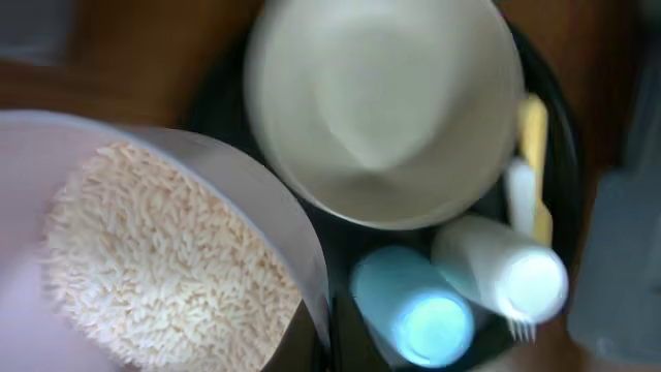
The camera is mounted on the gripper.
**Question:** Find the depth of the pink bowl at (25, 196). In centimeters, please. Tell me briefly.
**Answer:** In this image, the depth of the pink bowl at (25, 196) is roughly 10.8cm.

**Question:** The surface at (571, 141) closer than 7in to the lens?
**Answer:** Nope.

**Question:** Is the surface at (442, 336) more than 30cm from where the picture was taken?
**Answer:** Nope.

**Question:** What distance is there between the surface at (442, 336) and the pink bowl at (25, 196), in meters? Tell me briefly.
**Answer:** A string stretched from the surface at (442, 336) to the pink bowl at (25, 196) would measure 0.229m.

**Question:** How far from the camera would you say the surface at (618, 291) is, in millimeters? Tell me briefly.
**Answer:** In camera coordinates, the surface at (618, 291) has a depth of 290mm.

